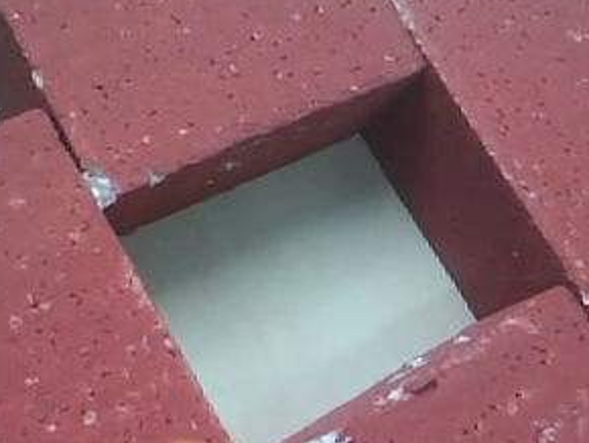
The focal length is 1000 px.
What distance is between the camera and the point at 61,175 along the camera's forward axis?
25.9 cm

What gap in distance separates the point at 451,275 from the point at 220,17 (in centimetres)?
12.5

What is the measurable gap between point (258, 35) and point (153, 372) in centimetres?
10.8

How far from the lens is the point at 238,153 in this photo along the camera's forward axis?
0.294m

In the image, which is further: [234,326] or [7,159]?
[234,326]

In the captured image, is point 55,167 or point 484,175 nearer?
point 55,167

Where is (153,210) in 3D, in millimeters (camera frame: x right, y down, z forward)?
(-43, -4, 303)

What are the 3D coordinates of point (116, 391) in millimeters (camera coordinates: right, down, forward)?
(-44, 42, 245)

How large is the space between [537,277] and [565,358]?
31 mm

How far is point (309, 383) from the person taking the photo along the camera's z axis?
0.322 meters

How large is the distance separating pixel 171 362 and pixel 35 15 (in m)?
0.104

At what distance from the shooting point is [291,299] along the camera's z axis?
33.0 cm

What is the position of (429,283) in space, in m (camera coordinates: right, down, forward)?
(0.046, 0.021, 0.353)

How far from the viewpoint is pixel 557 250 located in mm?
315

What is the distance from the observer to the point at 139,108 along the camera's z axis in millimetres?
275

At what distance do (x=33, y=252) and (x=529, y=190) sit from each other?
0.155 m

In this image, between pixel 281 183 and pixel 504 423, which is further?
pixel 281 183

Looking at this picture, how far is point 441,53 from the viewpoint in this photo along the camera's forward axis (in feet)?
1.067

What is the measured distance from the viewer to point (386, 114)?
349 millimetres

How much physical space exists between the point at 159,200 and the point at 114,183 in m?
0.030

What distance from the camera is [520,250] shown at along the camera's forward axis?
1.064ft
